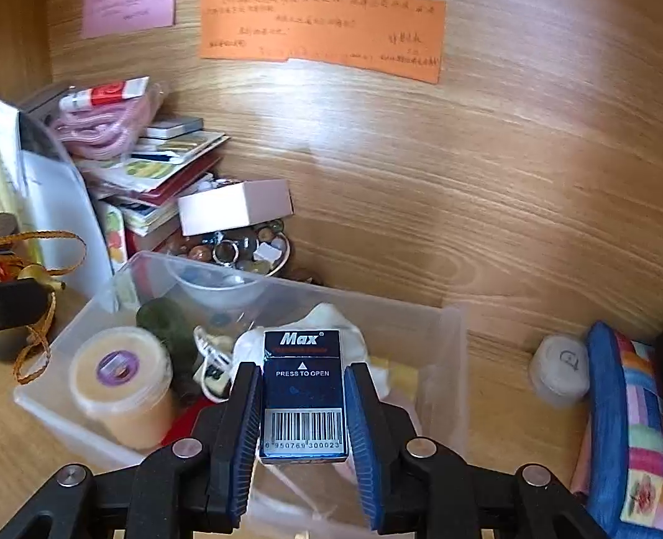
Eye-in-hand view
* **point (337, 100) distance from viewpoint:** 28.3 cm
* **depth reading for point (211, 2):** 26.1 cm
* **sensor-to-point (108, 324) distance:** 24.7 cm
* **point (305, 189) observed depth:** 33.6 cm
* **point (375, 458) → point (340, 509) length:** 17.2 cm
